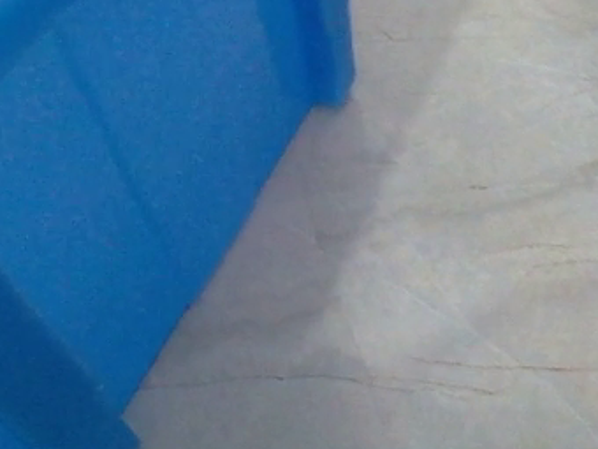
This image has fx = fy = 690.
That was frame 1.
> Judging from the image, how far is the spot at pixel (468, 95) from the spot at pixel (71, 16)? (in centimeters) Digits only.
14.7
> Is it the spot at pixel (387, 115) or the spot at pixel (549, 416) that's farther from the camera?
spot at pixel (387, 115)
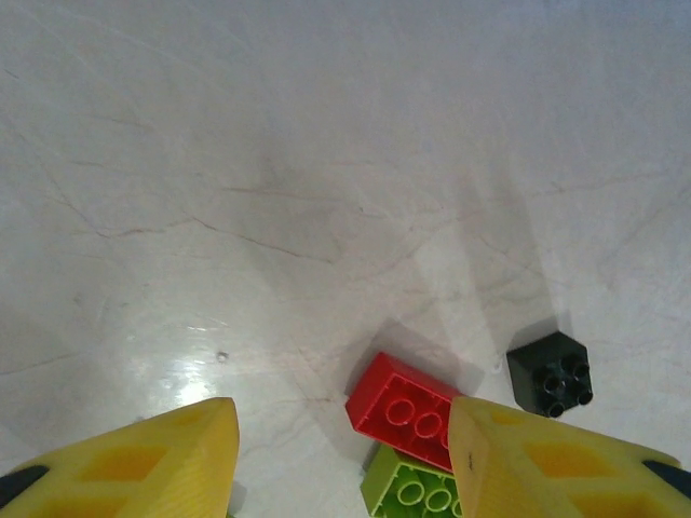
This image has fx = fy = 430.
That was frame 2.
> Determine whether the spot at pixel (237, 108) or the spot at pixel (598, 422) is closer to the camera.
spot at pixel (237, 108)
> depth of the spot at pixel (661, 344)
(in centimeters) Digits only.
23.7
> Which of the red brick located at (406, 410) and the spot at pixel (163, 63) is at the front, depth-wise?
spot at pixel (163, 63)
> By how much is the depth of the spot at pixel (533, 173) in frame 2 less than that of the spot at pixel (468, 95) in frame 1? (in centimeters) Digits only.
3.4
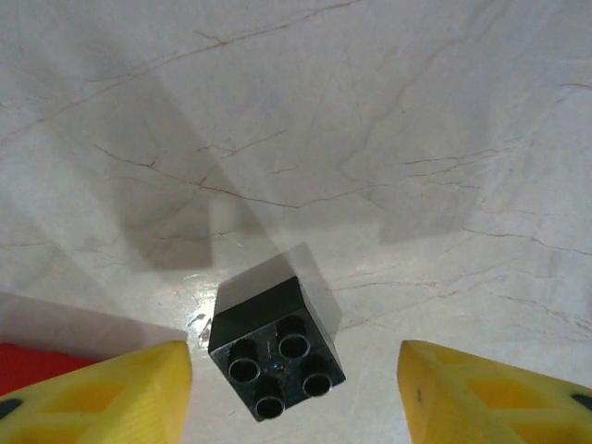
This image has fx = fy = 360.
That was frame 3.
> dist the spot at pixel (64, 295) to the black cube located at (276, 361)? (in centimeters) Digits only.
7.0
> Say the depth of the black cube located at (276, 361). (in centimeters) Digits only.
10.8
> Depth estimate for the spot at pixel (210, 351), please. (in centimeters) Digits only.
10.6
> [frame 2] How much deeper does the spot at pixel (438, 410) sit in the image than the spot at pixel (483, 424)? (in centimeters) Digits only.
11.5
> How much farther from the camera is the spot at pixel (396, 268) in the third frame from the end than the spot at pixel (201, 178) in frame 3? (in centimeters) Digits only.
8.5
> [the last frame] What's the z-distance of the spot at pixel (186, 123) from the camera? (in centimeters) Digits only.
10.2
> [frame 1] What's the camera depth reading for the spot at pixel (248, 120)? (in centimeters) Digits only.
19.0
